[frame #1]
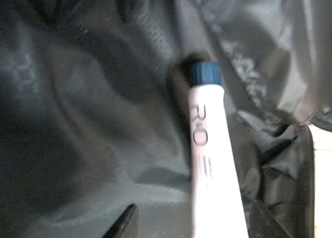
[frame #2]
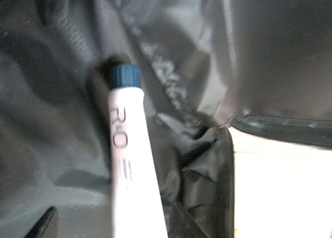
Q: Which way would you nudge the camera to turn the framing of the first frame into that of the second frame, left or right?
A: Right.
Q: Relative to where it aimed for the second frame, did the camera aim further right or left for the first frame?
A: Left.
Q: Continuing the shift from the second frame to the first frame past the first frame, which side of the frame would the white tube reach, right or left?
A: Right.
